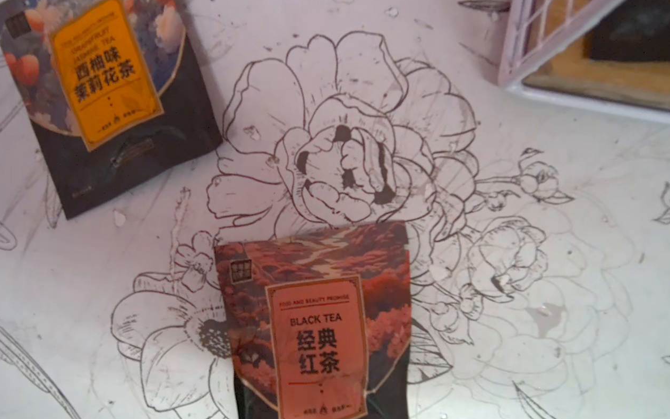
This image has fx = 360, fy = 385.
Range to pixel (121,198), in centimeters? 14.6 cm
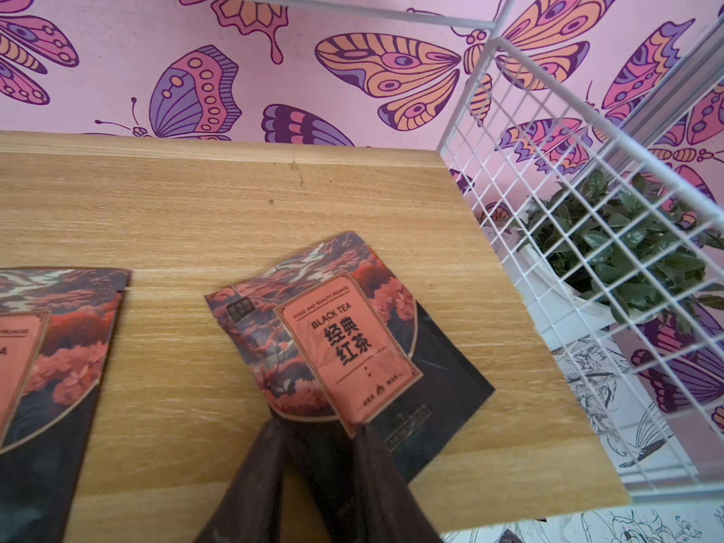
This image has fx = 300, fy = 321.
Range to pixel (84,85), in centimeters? 33.2 cm
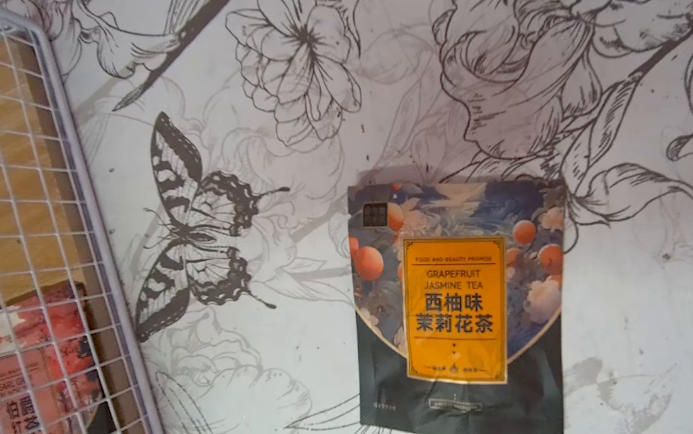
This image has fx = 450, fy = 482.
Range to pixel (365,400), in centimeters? 17.6 cm
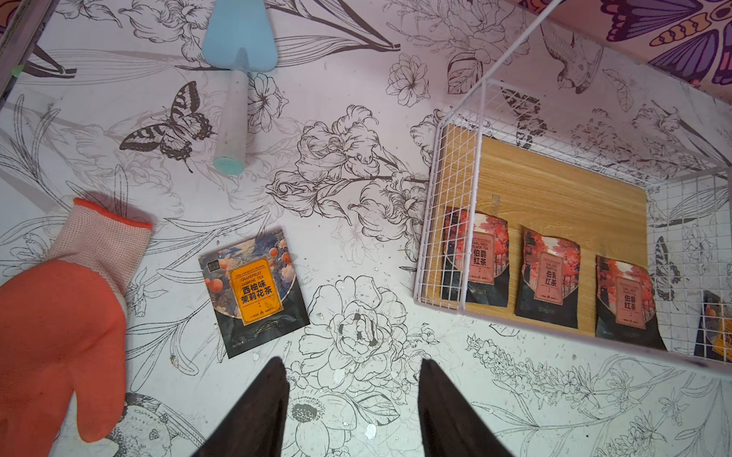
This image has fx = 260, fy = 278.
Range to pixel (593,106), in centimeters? 38.0 cm
